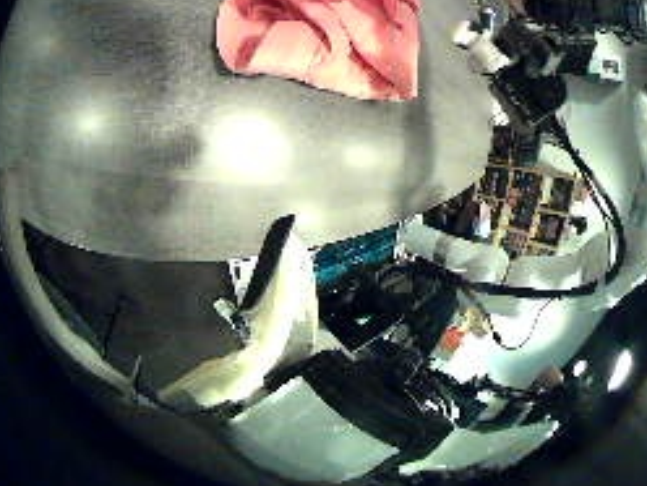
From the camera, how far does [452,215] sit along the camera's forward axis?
7.361 feet

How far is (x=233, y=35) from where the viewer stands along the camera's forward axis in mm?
105

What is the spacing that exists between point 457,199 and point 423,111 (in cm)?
237.3

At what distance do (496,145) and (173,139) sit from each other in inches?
106.45

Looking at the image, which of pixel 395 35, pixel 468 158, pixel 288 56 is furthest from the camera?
pixel 468 158

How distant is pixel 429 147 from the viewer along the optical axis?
1.246 feet

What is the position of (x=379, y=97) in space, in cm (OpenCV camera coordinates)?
(8.5, -21.1, 23.2)

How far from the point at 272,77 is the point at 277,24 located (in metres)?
0.091

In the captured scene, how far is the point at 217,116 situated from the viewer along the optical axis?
0.530 ft

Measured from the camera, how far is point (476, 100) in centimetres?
45.1

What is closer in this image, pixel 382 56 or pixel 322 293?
pixel 382 56

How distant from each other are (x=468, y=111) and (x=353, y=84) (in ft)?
1.772

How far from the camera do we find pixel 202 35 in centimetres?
10.2

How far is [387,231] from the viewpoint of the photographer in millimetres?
569

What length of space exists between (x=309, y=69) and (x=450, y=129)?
0.501 meters

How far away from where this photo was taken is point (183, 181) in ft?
0.595

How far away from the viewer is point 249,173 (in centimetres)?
21.3

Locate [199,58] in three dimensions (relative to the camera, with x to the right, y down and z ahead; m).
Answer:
(-0.134, -0.159, 0.117)

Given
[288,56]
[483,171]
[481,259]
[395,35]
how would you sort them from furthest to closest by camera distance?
[483,171], [481,259], [395,35], [288,56]

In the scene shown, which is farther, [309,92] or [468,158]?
[468,158]

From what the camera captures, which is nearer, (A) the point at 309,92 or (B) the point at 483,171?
(A) the point at 309,92

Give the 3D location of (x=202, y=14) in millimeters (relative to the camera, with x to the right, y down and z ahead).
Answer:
(-139, -200, 86)

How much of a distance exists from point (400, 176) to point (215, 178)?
1.065 feet
